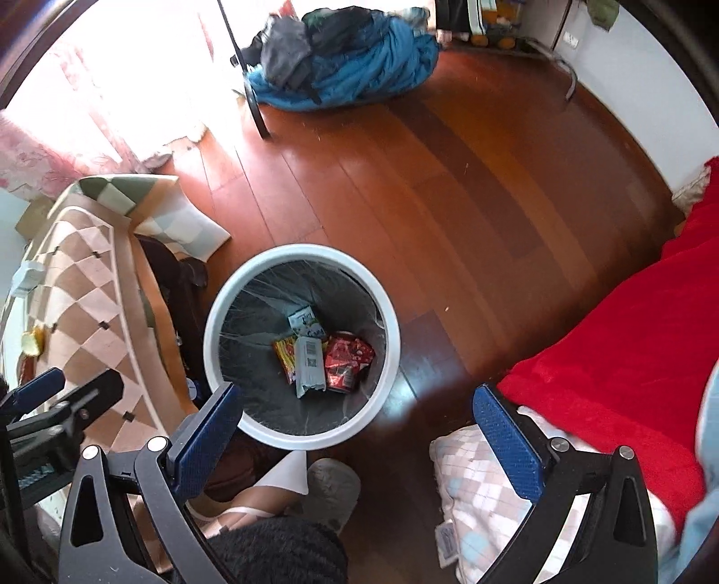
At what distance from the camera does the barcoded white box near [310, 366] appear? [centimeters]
48.3cm
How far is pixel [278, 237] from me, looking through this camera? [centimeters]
64.7cm
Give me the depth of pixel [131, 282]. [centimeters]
32.4cm
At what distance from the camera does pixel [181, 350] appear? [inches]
21.6in
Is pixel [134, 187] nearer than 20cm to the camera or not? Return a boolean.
false
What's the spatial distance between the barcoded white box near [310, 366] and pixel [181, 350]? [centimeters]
33.7cm
